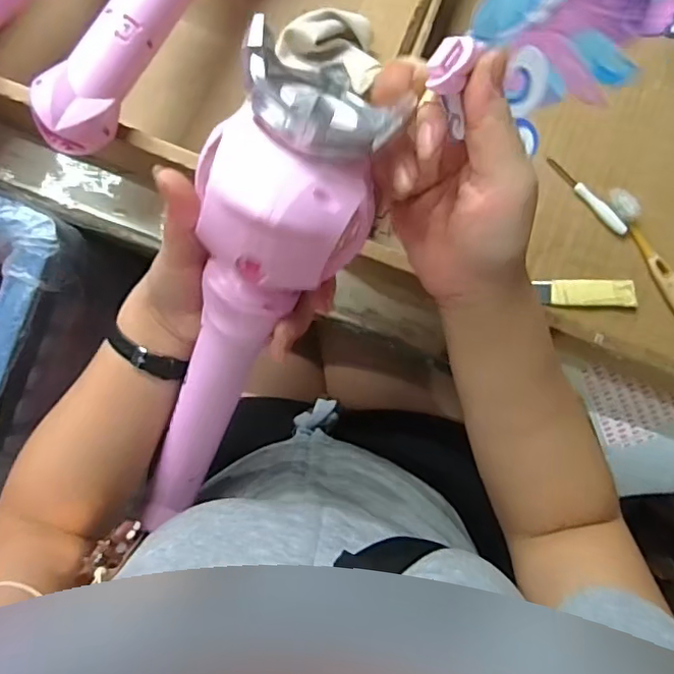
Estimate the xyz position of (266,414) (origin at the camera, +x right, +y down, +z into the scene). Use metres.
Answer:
(-0.069, 0.076, 0.548)

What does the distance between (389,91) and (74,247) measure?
301 mm

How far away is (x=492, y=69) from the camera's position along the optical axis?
24.1cm

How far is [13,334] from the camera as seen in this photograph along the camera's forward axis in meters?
0.41

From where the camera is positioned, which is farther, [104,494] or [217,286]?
[104,494]

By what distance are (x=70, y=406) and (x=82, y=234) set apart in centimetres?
15.3

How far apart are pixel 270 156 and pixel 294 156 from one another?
11mm

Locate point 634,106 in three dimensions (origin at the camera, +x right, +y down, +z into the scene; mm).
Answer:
(239, -184, 468)

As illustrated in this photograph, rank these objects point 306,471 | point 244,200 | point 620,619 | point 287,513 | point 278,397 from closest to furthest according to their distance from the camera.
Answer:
point 244,200 → point 620,619 → point 287,513 → point 306,471 → point 278,397

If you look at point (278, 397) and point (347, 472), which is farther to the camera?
point (278, 397)

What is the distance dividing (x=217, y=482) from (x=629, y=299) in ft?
1.20

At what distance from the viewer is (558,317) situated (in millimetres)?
401

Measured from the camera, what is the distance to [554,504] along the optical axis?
345 mm

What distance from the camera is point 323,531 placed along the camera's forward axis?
33.8 centimetres

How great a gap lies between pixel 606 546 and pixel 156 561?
267 mm

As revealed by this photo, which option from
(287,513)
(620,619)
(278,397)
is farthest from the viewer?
(278,397)

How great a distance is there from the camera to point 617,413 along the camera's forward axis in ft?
1.49

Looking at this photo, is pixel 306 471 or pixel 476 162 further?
pixel 306 471

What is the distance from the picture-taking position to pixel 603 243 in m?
0.46

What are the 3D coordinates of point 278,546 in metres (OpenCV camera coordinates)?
(-0.034, 0.120, 0.322)

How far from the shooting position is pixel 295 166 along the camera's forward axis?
244 millimetres

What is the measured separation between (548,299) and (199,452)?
291 millimetres

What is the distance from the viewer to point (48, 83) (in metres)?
0.35
